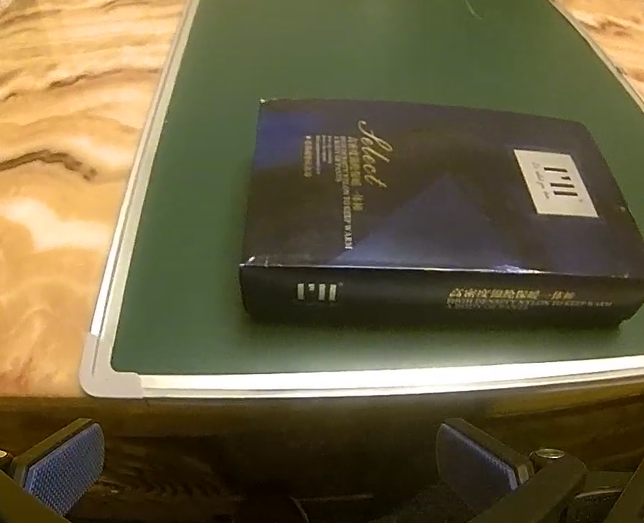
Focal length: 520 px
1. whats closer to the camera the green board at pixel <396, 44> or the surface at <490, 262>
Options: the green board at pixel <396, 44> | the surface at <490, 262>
the surface at <490, 262>
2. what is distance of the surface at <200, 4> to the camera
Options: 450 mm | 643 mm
643 mm
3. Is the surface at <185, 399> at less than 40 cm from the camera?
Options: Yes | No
Yes
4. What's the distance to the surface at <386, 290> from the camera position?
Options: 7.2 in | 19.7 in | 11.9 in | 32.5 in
11.9 in
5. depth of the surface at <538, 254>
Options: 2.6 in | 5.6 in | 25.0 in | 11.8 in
11.8 in
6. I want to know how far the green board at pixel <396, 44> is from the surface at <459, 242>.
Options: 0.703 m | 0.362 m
0.362 m
